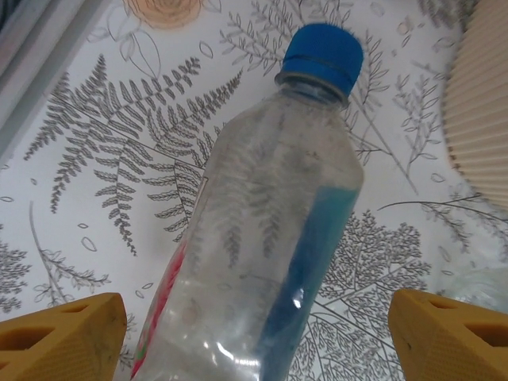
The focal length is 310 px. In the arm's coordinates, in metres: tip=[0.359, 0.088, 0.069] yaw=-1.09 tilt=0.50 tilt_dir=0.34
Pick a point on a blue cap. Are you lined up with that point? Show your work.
Blue cap: at (323, 51)
Where the gripper would land: (255, 302)
Error right in the picture ~ 0.027 m
Error up in the picture ~ 0.087 m
Picture right, in the arm's axes = (cos(yaw), sin(yaw)) = (cos(-1.09), sin(-1.09)) = (0.462, -0.887)
Picture up, in the arm's axes = (-sin(yaw), cos(yaw)) = (0.887, 0.462)
Move = error right * picture right + error up * picture up = 0.027 * (0.462, -0.887) + 0.087 * (0.887, 0.462) = (0.090, 0.016) m
Goal = tip + move = (0.359, 0.088) + (0.090, 0.016) = (0.449, 0.104) m
Length of the move = sqrt(0.090**2 + 0.016**2) = 0.091 m
Lined up (within 0.02 m)? 0.091 >= 0.02, so no
